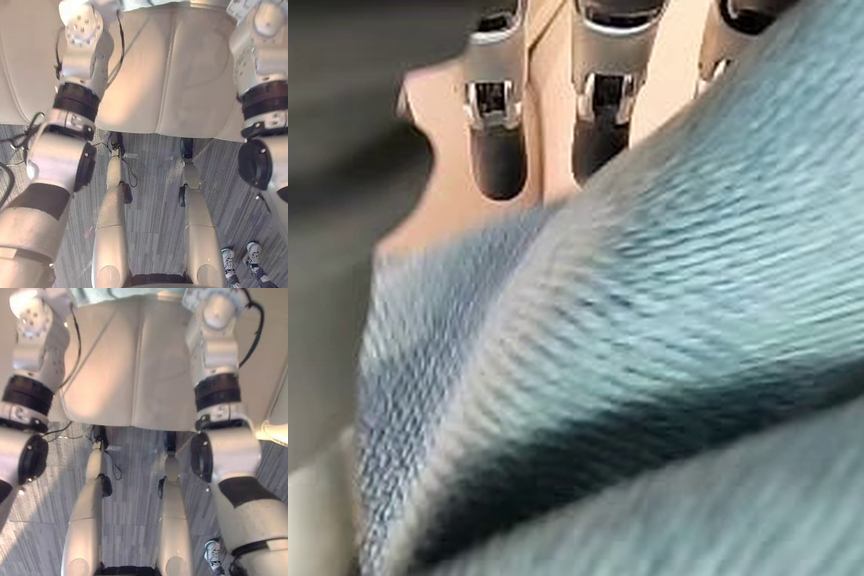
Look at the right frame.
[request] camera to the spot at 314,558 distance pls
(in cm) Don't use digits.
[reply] seven centimetres
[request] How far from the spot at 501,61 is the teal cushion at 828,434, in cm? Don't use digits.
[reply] nine centimetres
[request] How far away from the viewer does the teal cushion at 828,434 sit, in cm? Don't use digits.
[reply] eight centimetres
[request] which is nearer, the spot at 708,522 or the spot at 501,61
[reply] the spot at 708,522
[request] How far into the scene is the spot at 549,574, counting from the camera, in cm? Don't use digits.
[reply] seven centimetres
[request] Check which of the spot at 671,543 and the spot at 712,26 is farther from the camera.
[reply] the spot at 712,26
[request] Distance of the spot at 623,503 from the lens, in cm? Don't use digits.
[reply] eight centimetres
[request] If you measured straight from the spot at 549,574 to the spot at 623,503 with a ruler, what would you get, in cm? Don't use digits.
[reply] one centimetre
